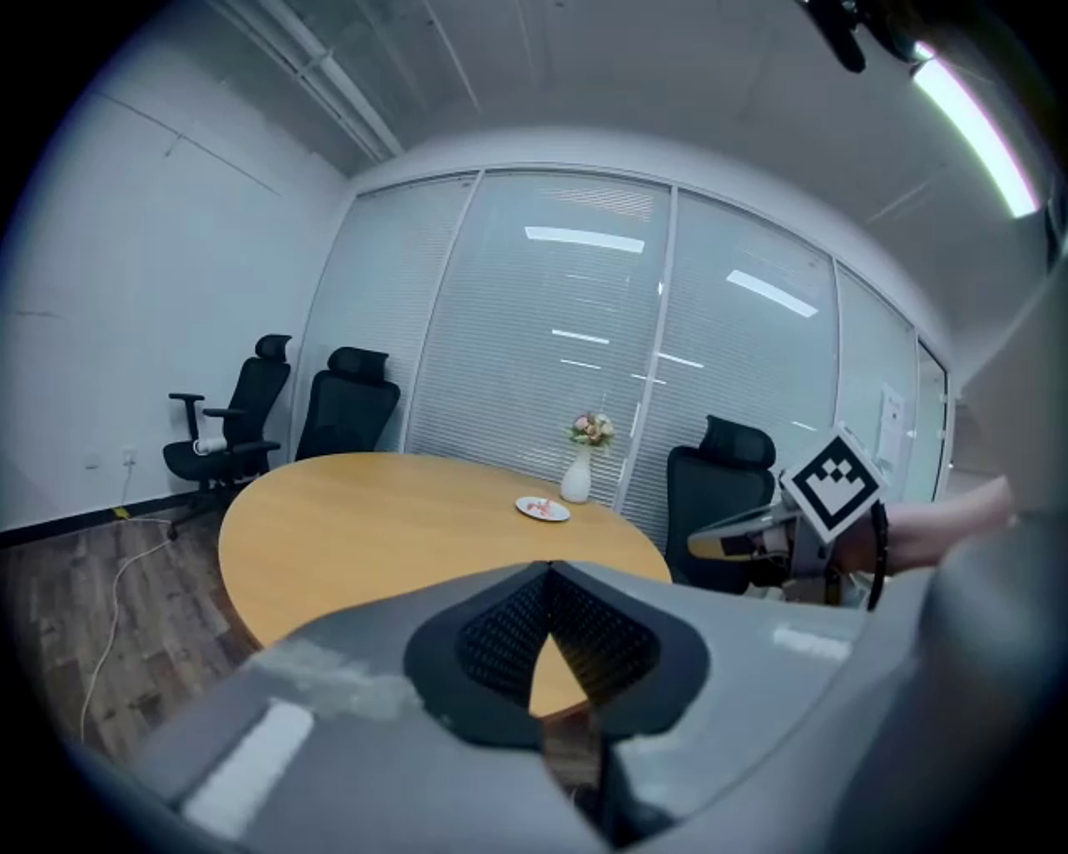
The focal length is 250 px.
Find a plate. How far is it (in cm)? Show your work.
Location: (543, 511)
Edges: (514, 502), (569, 516)
Apparent size = sqrt((569 - 514)^2 + (516 - 502)^2) = 57 px
Real size ≈ 15.8 cm
Depth = focal length * real size / apparent size = 250 * 15.8 / 57 = 69.3 cm
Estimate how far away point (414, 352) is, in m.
1.182
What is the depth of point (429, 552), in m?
0.377
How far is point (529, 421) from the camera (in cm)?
111.2
